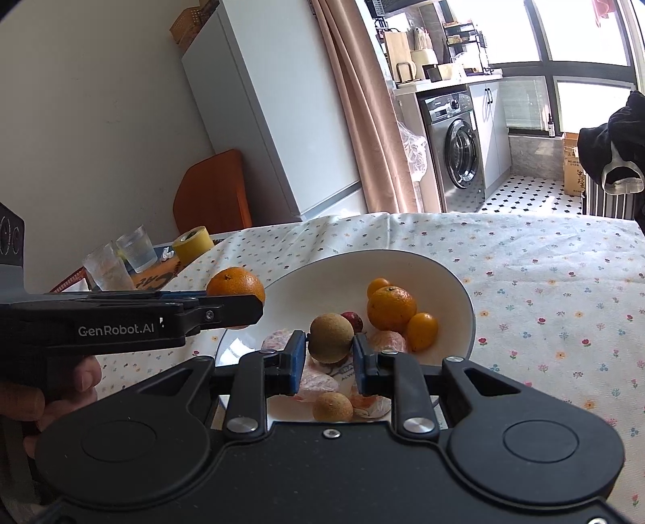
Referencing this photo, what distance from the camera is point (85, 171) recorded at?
914 mm

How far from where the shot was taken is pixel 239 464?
0.045 meters

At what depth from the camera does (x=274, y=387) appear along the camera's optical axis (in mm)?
92

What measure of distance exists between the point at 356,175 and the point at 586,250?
1.025m

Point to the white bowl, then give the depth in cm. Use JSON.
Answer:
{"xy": [452, 282], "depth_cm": 22.4}

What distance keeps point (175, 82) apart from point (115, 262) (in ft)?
3.631

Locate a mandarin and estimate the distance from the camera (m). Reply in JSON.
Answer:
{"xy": [391, 308], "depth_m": 0.228}

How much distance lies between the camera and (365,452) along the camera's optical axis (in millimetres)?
49

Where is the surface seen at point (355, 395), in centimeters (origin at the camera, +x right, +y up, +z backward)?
(1.6, -8.6, -18.7)

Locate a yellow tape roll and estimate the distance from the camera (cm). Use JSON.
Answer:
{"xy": [194, 245], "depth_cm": 53.4}

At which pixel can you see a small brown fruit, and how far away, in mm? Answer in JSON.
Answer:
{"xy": [333, 407], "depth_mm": 175}

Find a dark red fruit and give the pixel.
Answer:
(354, 321)

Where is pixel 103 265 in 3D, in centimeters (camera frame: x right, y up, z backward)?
(-41.4, 0.2, -43.3)

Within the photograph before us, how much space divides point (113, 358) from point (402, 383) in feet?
1.429

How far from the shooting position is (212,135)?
1214 mm

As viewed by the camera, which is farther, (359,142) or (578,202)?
(578,202)

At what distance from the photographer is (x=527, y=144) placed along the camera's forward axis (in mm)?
2029

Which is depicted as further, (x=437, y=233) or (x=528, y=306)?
(x=437, y=233)

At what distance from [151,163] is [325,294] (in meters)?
1.244

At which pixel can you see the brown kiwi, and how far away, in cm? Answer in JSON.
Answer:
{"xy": [331, 339], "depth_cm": 13.5}

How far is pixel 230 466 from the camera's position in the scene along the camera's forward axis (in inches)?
1.72

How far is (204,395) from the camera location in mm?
74

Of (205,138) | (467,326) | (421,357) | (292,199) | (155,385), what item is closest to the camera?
(155,385)
